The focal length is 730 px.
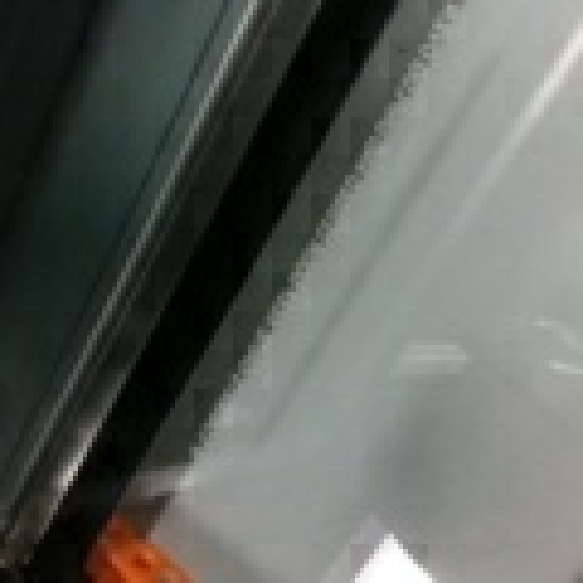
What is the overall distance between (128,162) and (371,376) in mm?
90

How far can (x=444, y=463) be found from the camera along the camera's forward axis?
0.672 ft

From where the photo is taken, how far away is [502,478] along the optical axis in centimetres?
19.8

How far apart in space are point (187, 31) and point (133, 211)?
0.160ft

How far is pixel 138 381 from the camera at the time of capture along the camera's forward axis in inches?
8.41

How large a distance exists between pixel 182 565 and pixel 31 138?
0.143 meters

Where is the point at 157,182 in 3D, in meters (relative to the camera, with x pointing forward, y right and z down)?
(0.198, -0.041, -0.035)

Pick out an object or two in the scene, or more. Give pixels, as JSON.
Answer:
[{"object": "door glass", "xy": [463, 303]}]

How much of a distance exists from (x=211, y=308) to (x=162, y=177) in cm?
3.7

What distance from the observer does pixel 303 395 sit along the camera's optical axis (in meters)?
0.221

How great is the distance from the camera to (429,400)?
0.204 m

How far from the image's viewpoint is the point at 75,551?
0.771 feet

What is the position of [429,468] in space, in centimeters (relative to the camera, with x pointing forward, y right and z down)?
(20.7, 3.3, 4.3)

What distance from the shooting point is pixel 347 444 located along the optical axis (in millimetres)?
217

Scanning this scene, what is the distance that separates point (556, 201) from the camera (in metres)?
0.184
